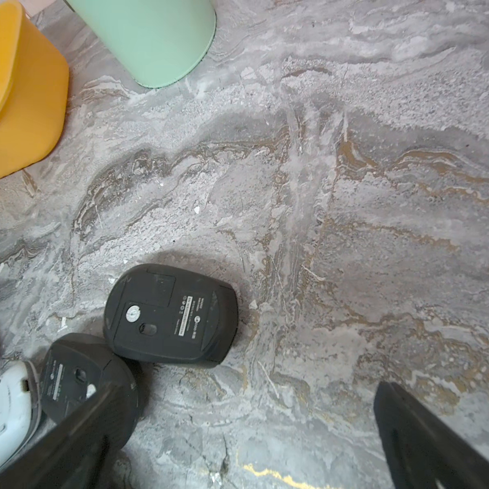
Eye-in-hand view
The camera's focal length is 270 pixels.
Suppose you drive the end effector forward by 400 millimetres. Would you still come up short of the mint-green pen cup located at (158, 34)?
No.
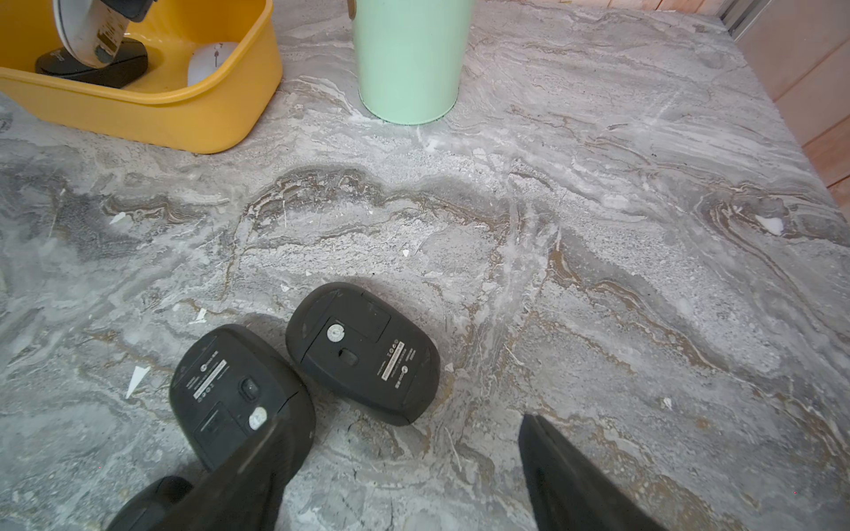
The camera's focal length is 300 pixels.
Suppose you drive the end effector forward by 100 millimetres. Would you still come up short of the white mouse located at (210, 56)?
Yes.
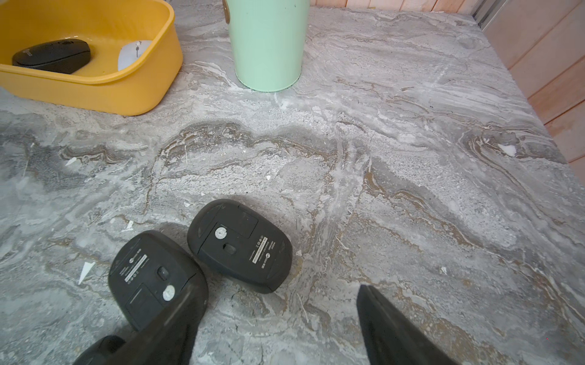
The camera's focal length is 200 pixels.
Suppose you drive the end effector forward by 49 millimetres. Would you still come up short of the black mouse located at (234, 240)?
Yes.
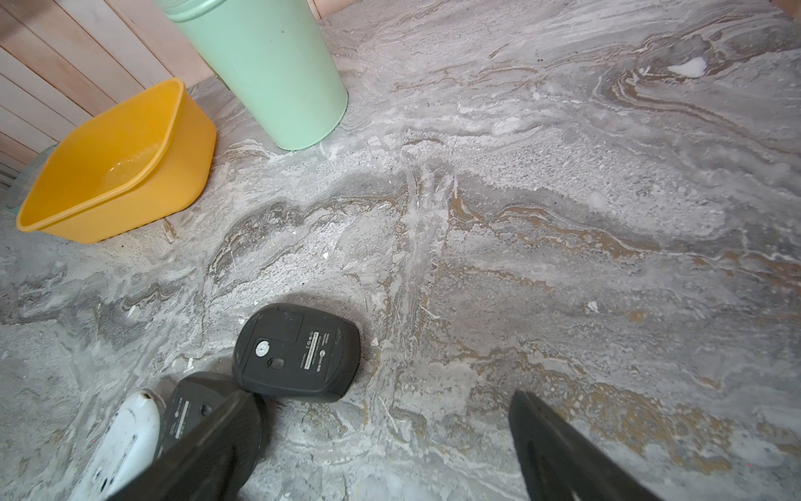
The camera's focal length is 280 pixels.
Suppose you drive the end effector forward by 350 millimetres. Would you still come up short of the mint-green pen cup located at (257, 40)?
No.
